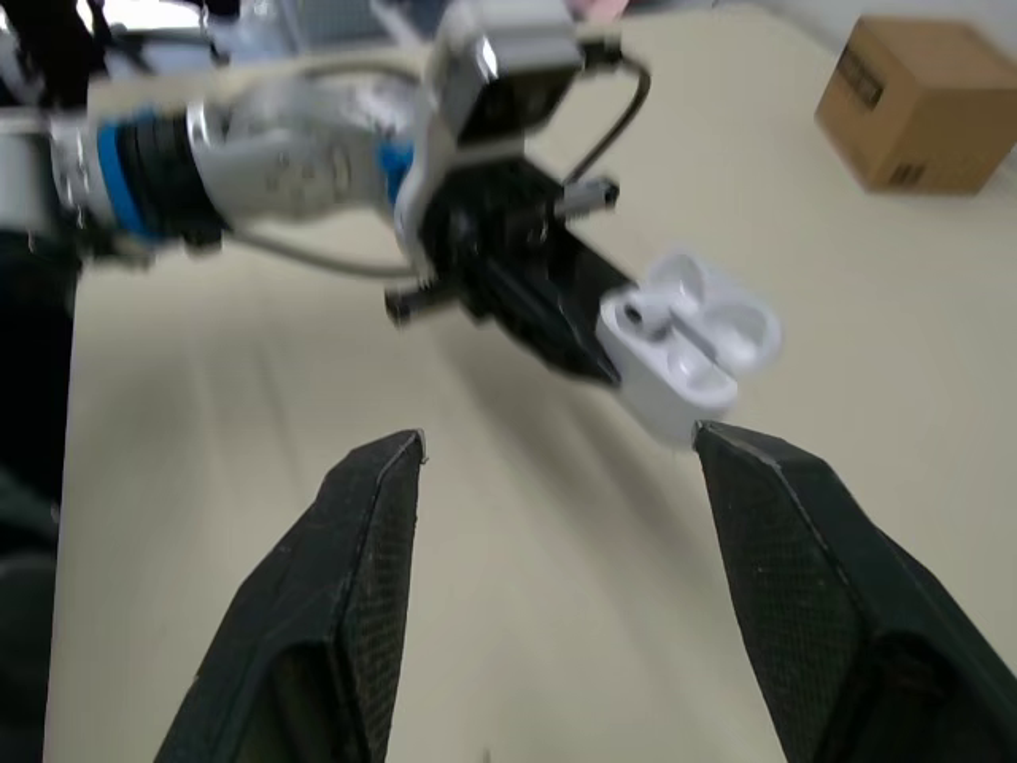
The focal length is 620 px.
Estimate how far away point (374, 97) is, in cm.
28.4
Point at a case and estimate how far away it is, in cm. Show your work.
Position in the image: (692, 342)
Edges: (620, 399), (735, 285)
Size in pixels = √((735 - 620)² + (399 - 285)²) = 162 px
Physical size ≈ 5.5 cm
Depth = focal length · physical size / size in pixels = 620 · 5.5 / 162 = 21.0 cm
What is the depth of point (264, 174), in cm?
28.4
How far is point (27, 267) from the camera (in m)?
0.285
